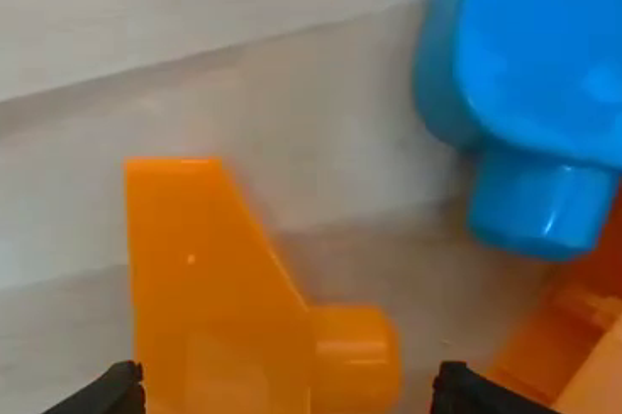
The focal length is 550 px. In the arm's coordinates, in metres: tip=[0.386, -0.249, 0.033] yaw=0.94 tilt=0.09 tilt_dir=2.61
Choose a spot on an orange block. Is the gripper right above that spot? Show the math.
Orange block: pixel (221, 346)
Spot straight below the gripper: (289, 374)
Gap right in the image ≈ -0.015 m
Gap up in the image ≈ 0.007 m
Image right, in the arm's axes = (cos(yaw), sin(yaw)) = (cos(0.94), sin(0.94)) = (0.590, 0.808)
Image up, in the arm's axes = (-sin(yaw), cos(yaw)) = (-0.808, 0.590)
Move = gap right * image right + gap up * image up = -0.015 * (0.590, 0.808) + 0.007 * (-0.808, 0.590) = (-0.015, -0.008) m
Target = tip + move = (0.386, -0.249) + (-0.015, -0.008) = (0.371, -0.257) m
Distance to move = sqrt((-0.015)^2 + (-0.008)^2) = 0.017 m
Lined up (within 0.02 m)? 0.017 < 0.02, so yes
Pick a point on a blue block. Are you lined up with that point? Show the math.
Blue block: pixel (590, 97)
Spot straight below the gripper: (289, 374)
Gap right in the image ≈ 0.054 m
Gap up in the image ≈ 0.055 m
Image right, in the arm's axes = (cos(yaw), sin(yaw)) = (cos(0.94), sin(0.94)) = (0.590, 0.808)
Image up, in the arm's axes = (-sin(yaw), cos(yaw)) = (-0.808, 0.590)
Move = gap right * image right + gap up * image up = 0.054 * (0.590, 0.808) + 0.055 * (-0.808, 0.590) = (-0.013, 0.076) m
Target = tip + move = (0.386, -0.249) + (-0.013, 0.076) = (0.373, -0.173) m
Distance to move = sqrt((-0.013)^2 + 0.076^2) = 0.077 m
Lined up (within 0.02 m)? 0.077 >= 0.02, so no
